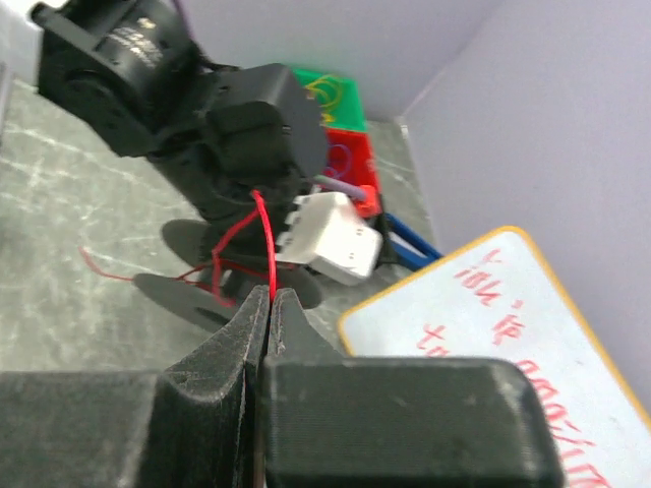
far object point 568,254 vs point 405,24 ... point 405,24
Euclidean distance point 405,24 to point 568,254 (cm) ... 44.6
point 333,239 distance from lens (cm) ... 31.4
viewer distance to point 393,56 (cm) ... 80.2
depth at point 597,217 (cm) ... 57.4
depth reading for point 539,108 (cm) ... 65.8
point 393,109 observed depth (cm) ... 93.6
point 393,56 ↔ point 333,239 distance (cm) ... 60.3
